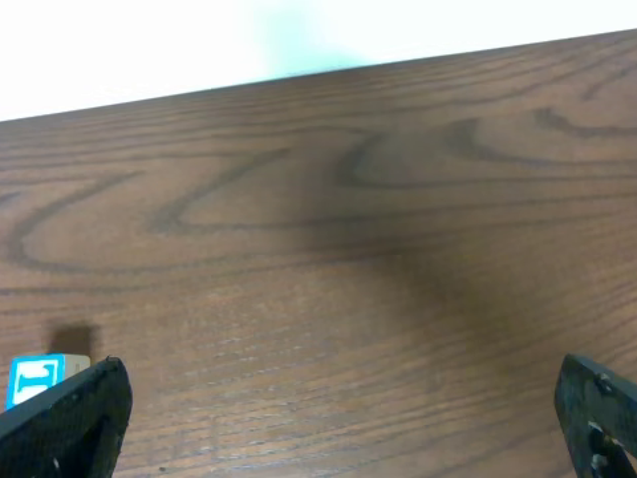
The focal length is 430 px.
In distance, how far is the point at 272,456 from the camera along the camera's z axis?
0.262 metres

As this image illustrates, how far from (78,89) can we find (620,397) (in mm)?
366

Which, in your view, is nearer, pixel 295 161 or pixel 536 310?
pixel 536 310

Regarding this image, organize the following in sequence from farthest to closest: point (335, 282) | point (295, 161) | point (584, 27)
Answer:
point (584, 27), point (295, 161), point (335, 282)

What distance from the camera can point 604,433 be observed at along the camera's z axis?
0.255 feet

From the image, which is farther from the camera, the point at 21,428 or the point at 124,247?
the point at 124,247

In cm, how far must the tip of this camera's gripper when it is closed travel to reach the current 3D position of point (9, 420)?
5.8

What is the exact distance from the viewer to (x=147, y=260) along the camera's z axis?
30.2 cm

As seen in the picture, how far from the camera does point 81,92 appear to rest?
12.80 inches

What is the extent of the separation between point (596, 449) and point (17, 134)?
0.398m

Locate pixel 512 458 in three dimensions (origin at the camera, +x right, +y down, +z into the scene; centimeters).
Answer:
(12.0, 13.5, 25.9)

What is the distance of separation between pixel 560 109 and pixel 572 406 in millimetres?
318

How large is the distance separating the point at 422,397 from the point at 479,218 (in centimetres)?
13.2

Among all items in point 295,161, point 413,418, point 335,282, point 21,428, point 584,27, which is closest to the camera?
point 21,428

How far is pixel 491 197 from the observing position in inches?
12.35

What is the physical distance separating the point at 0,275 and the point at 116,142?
0.396 feet

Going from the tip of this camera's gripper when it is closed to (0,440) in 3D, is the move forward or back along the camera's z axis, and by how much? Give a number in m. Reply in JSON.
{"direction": "back", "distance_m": 0.032}

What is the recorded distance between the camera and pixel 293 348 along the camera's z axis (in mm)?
282

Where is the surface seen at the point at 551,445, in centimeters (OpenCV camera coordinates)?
(14.5, 12.8, 26.1)

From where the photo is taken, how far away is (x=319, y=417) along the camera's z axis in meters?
0.269

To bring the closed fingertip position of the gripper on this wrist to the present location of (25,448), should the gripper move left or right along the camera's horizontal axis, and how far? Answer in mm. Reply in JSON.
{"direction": "left", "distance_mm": 48}

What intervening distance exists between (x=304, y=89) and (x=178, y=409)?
0.249 meters

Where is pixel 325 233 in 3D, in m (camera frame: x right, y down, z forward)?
(0.006, -0.004, 0.306)

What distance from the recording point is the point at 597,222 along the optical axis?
30.6 cm

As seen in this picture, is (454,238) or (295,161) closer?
(454,238)

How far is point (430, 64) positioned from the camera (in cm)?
35.1

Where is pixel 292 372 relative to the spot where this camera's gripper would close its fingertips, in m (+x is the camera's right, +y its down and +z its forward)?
(-0.020, 0.051, 0.183)
